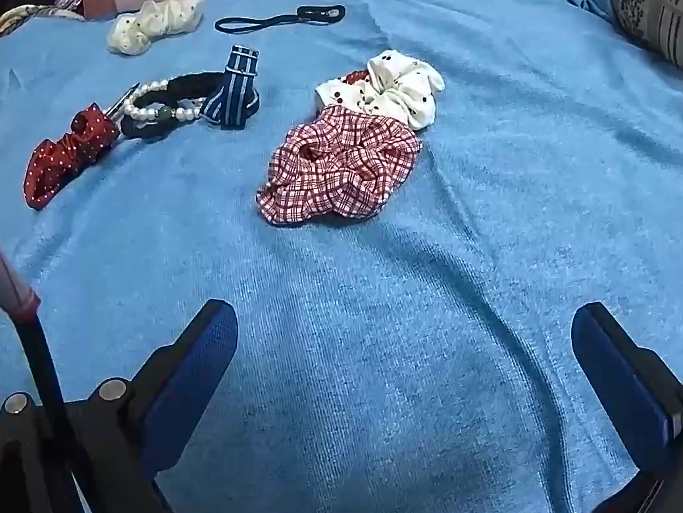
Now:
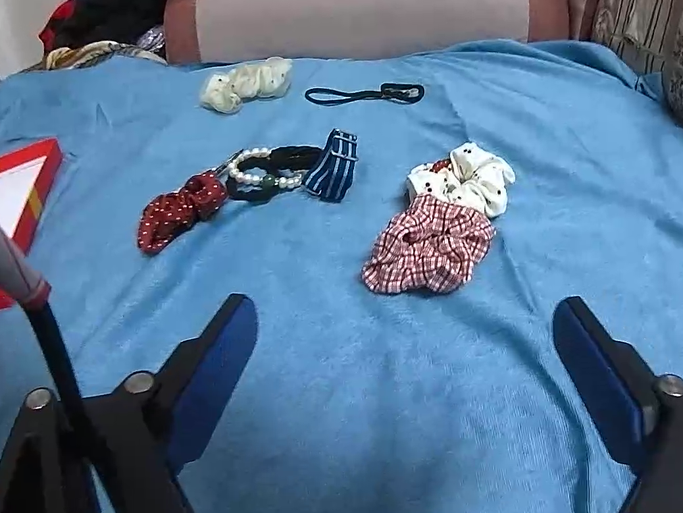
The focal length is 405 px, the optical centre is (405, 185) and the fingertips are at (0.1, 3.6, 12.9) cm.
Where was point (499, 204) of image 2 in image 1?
[426, 113]
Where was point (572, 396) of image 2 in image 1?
[531, 346]
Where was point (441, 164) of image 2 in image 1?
[356, 75]
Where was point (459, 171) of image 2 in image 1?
[379, 82]
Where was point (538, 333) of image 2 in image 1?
[480, 263]
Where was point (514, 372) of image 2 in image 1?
[452, 315]
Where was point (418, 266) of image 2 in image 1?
[321, 185]
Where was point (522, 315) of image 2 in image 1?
[458, 240]
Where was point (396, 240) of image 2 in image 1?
[292, 155]
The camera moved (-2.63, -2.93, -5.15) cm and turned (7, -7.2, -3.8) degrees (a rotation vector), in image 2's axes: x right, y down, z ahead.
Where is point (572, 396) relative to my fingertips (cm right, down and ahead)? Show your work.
Same point in image 1: (531, 346)
Lens distortion: too large to triangulate
Estimated depth: about 19.9 cm
Right of the camera: about 9.8 cm
Down from the camera: about 12.3 cm
From the fingertips = (right, down, depth) - fingertips = (9.8, 12.3, 19.9) - (0.1, 3.6, 12.9) = (9.7, 8.7, 7.0) cm
Between the fingers? no
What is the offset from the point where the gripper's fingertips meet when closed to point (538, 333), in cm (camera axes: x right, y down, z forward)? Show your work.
Same point in image 1: (480, 263)
Lens distortion: too large to triangulate
Estimated depth: about 23.5 cm
Right of the camera: about 8.5 cm
Down from the camera: about 9.4 cm
From the fingertips = (right, down, depth) - fingertips = (8.5, 9.4, 23.5) - (0.1, 3.6, 12.9) = (8.4, 5.8, 10.6) cm
Between the fingers? no
